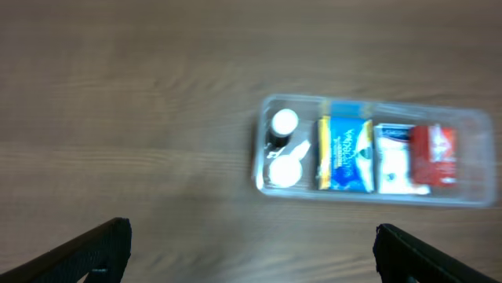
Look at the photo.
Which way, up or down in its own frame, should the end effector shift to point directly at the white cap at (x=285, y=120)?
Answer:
down
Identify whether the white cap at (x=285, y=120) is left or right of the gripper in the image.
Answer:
right
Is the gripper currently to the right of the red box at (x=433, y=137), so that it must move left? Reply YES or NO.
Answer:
NO
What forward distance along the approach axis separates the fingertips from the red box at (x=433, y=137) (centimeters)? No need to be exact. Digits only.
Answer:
26
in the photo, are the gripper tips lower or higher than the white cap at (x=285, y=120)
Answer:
lower
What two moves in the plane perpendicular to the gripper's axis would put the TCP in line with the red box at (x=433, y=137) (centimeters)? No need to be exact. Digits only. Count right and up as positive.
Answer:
(26, -8)
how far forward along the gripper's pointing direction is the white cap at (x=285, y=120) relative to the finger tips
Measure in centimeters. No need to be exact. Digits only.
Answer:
23
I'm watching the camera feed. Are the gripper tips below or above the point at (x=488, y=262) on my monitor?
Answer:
above
